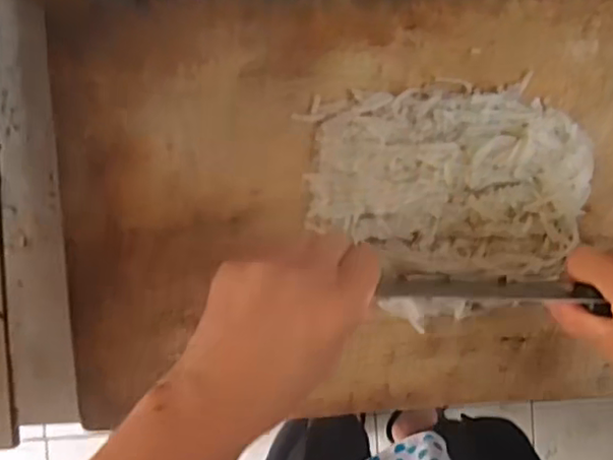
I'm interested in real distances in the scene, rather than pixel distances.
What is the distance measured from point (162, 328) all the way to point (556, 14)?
33.5cm

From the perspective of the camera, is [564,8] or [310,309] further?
[564,8]

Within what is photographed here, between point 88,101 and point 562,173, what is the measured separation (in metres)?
0.311

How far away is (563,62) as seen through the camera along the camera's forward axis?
0.406m

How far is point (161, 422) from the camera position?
0.954 ft

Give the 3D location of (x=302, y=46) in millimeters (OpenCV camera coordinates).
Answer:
(-1, -122, 422)

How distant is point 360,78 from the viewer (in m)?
0.418

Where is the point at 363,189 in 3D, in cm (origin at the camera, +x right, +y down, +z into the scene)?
(3.8, -2.6, 40.6)

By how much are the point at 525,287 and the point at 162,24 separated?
0.294m

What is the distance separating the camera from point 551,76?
15.98 inches

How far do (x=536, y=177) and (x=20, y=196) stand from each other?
13.96 inches

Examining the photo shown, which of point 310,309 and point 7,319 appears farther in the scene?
point 7,319

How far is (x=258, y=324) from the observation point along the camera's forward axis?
1.007ft

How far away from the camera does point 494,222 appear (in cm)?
39.6

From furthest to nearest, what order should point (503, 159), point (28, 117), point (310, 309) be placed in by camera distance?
point (28, 117) > point (503, 159) > point (310, 309)

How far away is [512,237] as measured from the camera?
0.396 m

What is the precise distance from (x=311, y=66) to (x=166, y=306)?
183 mm

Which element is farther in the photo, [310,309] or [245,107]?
[245,107]

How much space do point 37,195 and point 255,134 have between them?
16.2 centimetres

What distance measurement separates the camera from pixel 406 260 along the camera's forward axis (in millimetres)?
405

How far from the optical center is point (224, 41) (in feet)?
1.389

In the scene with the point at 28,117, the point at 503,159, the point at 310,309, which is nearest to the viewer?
the point at 310,309

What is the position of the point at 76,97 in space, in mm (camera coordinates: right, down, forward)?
(-143, -84, 430)
